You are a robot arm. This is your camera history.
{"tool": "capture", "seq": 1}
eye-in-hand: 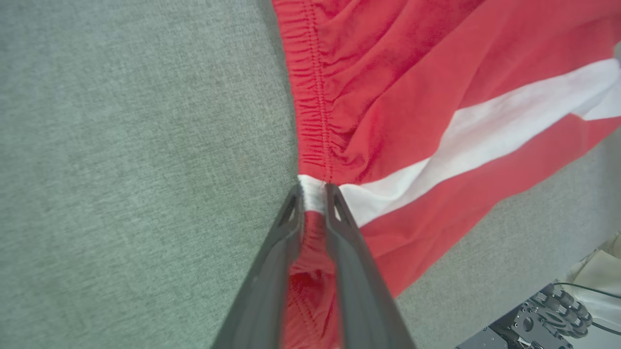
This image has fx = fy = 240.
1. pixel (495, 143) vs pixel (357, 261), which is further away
Pixel (495, 143).
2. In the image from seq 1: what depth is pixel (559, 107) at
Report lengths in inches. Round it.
Approximately 5 inches.
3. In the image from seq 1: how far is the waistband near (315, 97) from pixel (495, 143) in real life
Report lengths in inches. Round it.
Approximately 4 inches.
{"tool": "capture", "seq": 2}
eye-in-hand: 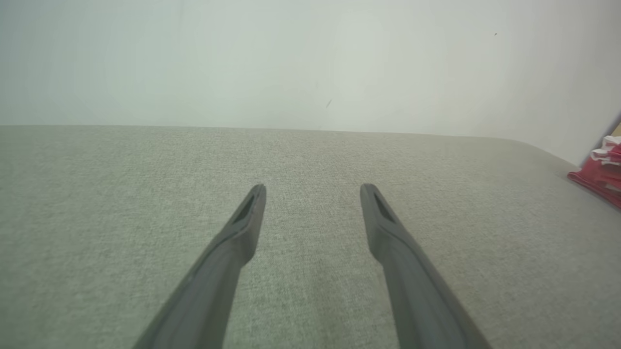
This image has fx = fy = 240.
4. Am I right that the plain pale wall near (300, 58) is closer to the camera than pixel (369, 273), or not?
No.
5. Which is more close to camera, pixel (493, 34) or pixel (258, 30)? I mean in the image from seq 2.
Pixel (258, 30).
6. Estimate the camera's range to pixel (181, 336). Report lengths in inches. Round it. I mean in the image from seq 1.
Approximately 4 inches.
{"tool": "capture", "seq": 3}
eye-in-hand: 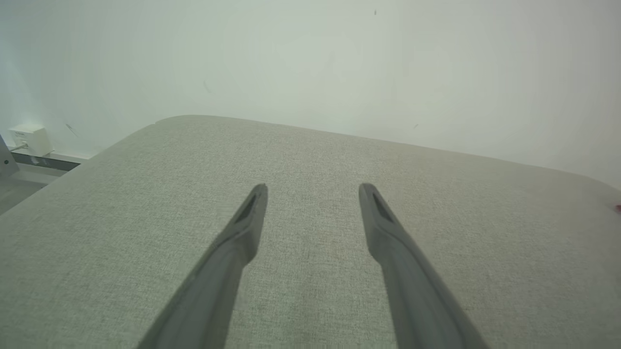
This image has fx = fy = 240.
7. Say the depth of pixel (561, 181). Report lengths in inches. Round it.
Approximately 18 inches.
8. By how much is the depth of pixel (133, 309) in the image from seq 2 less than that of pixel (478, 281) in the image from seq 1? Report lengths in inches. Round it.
2 inches.
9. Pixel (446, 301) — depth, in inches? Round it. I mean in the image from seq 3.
Approximately 2 inches.
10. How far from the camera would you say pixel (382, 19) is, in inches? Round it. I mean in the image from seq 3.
Approximately 21 inches.
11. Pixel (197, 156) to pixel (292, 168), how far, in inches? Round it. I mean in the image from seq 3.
Approximately 5 inches.
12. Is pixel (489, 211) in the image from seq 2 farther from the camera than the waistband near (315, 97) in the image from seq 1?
Yes.
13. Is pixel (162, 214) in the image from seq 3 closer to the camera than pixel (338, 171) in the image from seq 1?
No.
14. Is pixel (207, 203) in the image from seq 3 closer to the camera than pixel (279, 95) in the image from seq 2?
Yes.
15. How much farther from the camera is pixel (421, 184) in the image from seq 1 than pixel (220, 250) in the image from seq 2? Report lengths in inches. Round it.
2 inches.
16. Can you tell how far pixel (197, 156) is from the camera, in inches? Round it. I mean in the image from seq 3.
Approximately 13 inches.
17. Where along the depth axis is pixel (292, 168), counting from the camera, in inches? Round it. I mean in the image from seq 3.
Approximately 13 inches.
